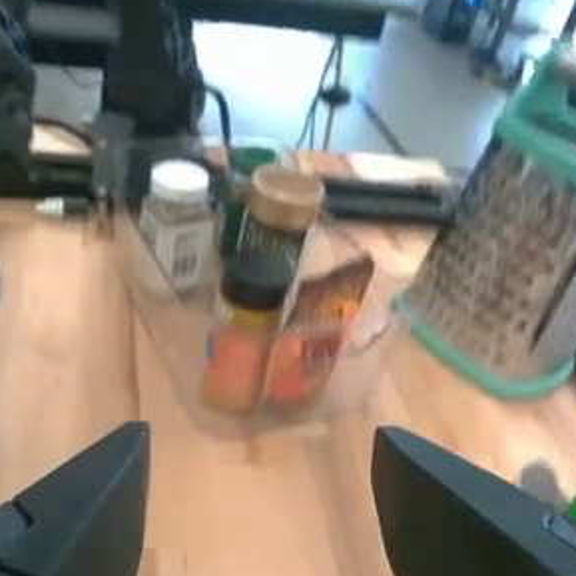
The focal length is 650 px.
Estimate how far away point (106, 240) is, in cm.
61.8
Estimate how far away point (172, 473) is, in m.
0.421
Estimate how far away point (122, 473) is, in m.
0.084
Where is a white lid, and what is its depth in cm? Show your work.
Position in the image: (182, 180)
Edges: (152, 181), (208, 181)
Size in pixels = 208 - 152 = 56 px
True size ≈ 4.4 cm
Depth = focal length × true size / size in pixels = 650 × 4.4 / 56 = 51.1 cm
